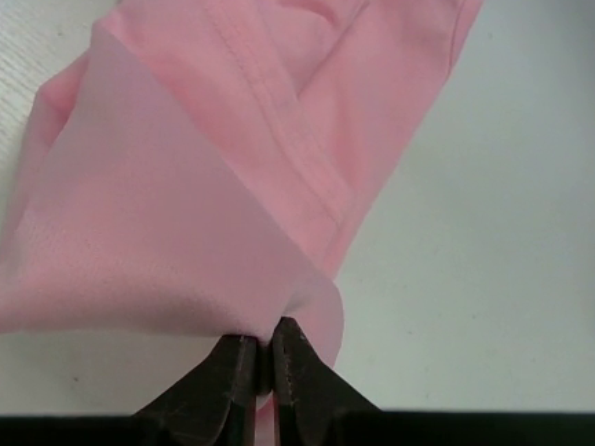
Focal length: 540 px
Input: How far away from the viewer does the point at (391, 209) sit?
Output: The camera depth at the point at (391, 209) is 34.3 centimeters.
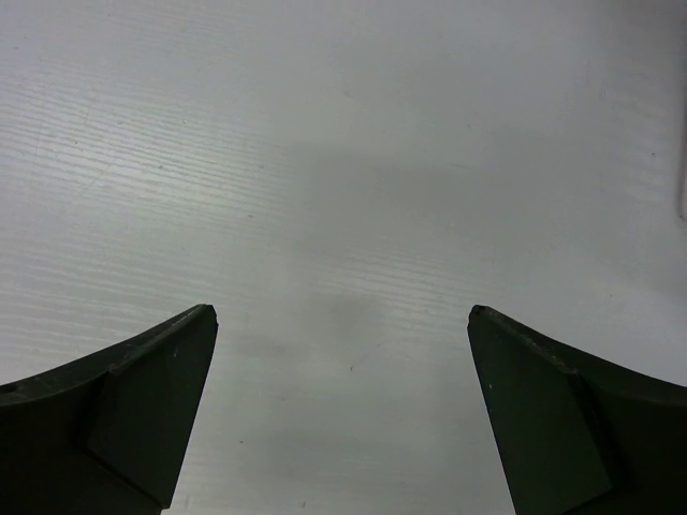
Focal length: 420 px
Input: How far away from the viewer does the point at (144, 47) sit?
Output: The camera depth at the point at (144, 47) is 20.6 centimeters.
